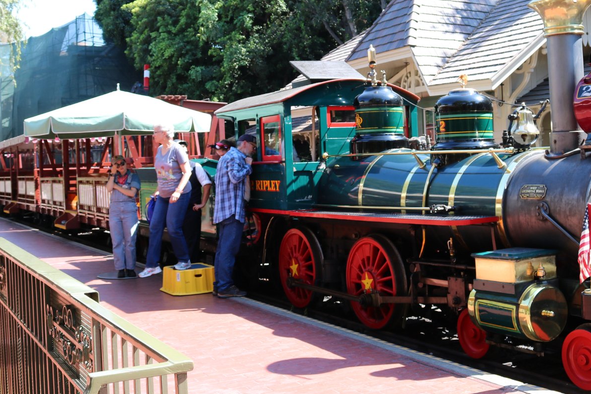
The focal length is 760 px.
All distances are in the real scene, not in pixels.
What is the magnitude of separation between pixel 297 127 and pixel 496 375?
215 inches

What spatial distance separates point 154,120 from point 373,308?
16.0ft

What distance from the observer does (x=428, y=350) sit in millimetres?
7245

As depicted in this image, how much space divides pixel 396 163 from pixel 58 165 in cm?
1599

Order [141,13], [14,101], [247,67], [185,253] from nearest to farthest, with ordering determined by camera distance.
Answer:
[185,253] < [247,67] < [141,13] < [14,101]

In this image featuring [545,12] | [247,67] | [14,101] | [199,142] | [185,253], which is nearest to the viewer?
[545,12]

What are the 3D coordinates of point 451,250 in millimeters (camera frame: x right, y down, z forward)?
(1447, 491, 7098)

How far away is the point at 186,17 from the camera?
31.8 m

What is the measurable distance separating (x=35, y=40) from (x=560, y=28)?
44.6 meters

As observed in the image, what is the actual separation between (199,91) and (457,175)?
25180mm

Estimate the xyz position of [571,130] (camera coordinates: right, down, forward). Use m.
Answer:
(2.38, -0.57, 6.56)

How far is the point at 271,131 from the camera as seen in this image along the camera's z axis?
9516 mm

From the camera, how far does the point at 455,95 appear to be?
7797 millimetres

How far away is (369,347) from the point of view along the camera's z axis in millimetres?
6670

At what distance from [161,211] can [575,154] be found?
5682mm

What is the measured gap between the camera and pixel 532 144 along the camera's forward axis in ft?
24.1

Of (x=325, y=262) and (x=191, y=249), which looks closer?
(x=325, y=262)

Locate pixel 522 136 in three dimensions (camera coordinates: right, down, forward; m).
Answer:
(2.14, -0.57, 7.17)

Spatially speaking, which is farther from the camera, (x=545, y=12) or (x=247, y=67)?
(x=247, y=67)

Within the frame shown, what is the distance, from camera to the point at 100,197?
48.8ft

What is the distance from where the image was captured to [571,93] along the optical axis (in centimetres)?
646

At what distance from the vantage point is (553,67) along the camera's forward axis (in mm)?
6496

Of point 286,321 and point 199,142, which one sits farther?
point 199,142
